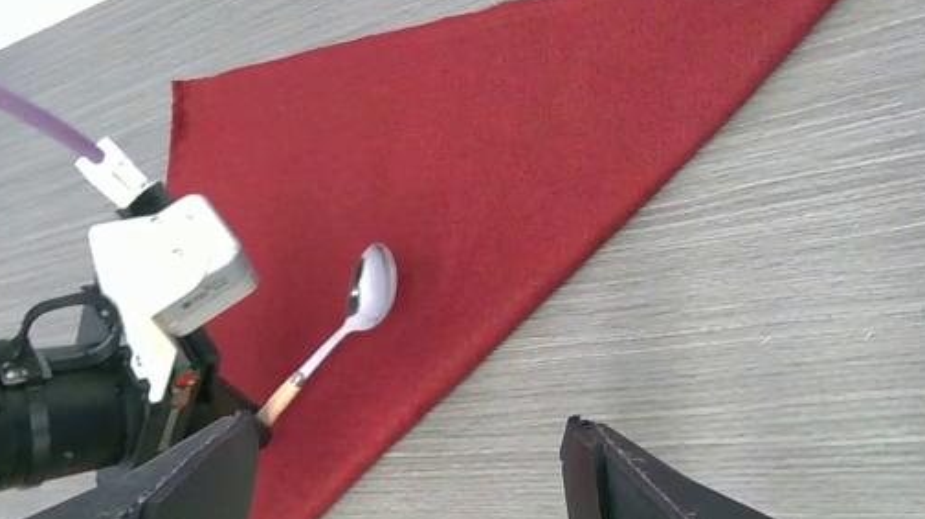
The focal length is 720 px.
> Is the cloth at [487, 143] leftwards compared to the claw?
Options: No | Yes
No
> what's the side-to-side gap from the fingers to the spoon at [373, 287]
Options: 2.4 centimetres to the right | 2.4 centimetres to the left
2.4 centimetres to the left
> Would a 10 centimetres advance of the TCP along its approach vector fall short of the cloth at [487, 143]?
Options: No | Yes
Yes
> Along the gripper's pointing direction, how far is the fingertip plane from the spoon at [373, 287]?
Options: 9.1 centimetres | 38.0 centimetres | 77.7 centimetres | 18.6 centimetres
18.6 centimetres
